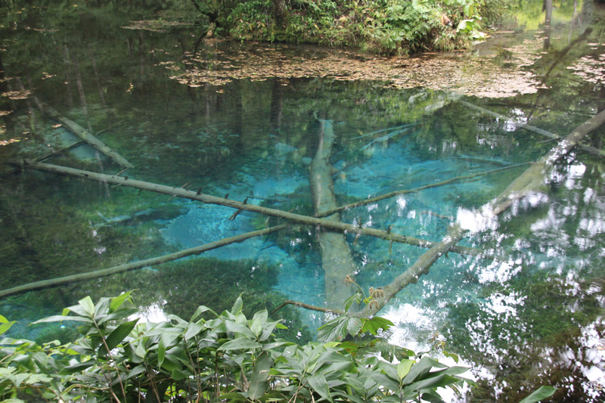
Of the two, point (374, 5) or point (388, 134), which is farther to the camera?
point (374, 5)

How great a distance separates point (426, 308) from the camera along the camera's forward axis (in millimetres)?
2525

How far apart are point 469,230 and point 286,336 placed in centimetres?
180

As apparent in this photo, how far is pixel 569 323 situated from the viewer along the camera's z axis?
237 centimetres

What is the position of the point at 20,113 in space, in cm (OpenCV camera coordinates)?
(-415, -129, 573)

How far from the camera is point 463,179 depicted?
4039 mm

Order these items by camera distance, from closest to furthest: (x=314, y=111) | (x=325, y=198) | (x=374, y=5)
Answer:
(x=325, y=198) → (x=314, y=111) → (x=374, y=5)

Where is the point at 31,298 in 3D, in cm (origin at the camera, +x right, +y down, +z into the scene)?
(-193, 69, 276)

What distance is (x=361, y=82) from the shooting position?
730 centimetres

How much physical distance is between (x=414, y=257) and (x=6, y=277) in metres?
3.11

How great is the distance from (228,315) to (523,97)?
6430mm

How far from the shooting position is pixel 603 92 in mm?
6086

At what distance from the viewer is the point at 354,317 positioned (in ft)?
5.31

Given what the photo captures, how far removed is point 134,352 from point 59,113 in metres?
5.87

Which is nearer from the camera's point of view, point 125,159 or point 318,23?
point 125,159

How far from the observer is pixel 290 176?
430cm

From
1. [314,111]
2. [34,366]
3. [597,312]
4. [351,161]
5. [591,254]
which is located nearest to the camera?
[34,366]

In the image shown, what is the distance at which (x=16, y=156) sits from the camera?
15.2 feet

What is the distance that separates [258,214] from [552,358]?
96.8 inches

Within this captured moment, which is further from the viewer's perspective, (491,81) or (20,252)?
(491,81)

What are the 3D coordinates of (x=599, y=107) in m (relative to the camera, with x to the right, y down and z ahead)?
(4.23, -1.34, 5.54)

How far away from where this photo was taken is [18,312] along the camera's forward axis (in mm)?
2641

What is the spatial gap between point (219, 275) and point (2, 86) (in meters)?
6.50
